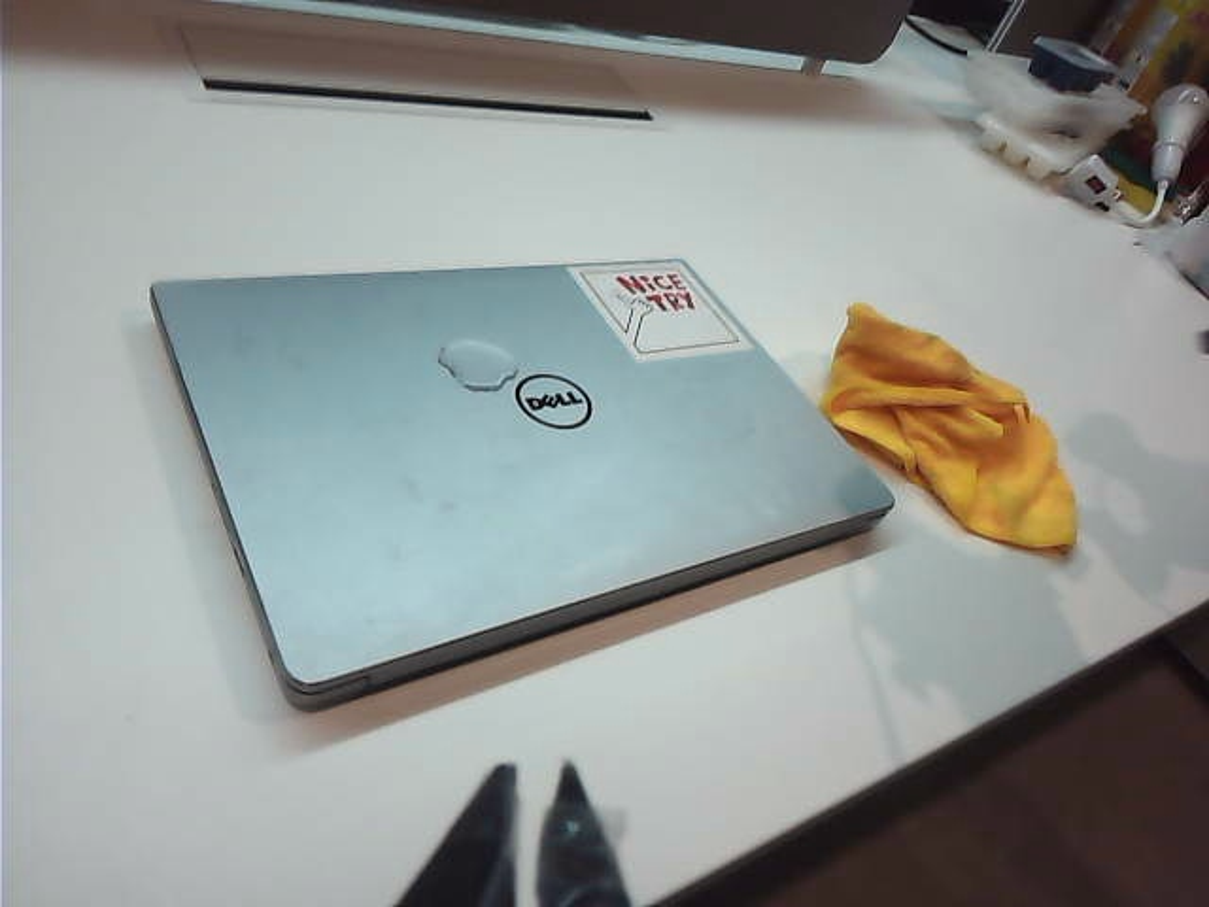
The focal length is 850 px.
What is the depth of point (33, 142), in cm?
48.2
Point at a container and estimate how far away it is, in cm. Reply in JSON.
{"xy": [1060, 104], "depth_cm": 97.1}
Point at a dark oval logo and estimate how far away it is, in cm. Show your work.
Location: (554, 399)
Opposite edges: (515, 393), (591, 409)
Span in the image = sqrt((591 - 515)^2 + (409 - 393)^2) = 78 px
Actual span: about 4.0 cm
Distance = focal length * actual span / span in the image = 850 * 4.0 / 78 = 43.6 cm
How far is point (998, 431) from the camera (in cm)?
51.6
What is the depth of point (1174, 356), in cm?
77.7
